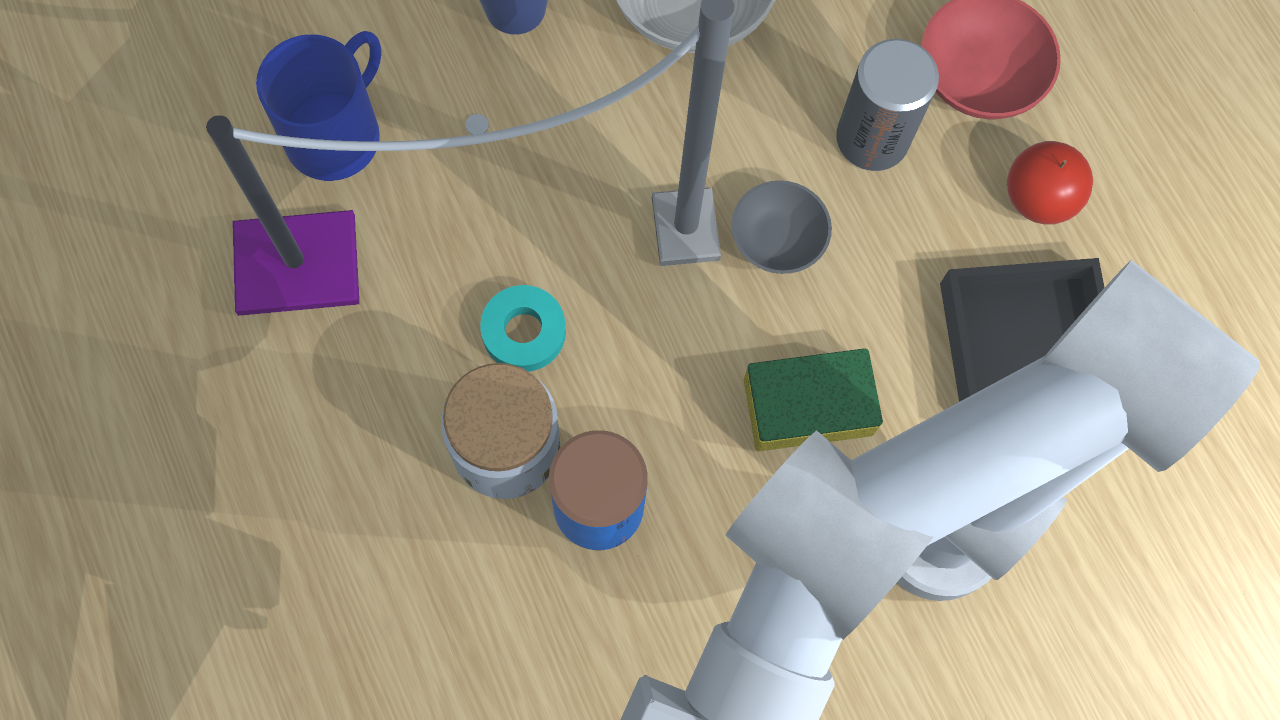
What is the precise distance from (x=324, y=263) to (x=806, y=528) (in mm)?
615

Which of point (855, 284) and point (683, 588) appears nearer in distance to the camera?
point (683, 588)

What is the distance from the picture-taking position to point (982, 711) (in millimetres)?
1126

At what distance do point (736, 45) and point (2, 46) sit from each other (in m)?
0.660

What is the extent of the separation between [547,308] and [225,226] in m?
0.292

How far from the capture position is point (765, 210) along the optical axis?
124.2cm

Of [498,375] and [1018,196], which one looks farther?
[1018,196]

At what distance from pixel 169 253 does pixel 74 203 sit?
9.8cm

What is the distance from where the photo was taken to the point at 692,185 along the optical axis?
1.127 meters

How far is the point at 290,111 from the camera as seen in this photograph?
125.2cm

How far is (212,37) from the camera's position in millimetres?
1286

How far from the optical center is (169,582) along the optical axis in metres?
1.141

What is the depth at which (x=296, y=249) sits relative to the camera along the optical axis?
46.51 inches

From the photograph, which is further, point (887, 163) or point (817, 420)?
point (887, 163)

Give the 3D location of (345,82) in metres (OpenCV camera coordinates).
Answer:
(-0.256, -0.241, 1.239)

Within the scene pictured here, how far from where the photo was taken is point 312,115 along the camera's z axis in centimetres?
126.1

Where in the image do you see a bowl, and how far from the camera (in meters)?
(992, 56), 1.295 meters

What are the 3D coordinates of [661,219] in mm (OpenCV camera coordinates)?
(19, -121, 1228)
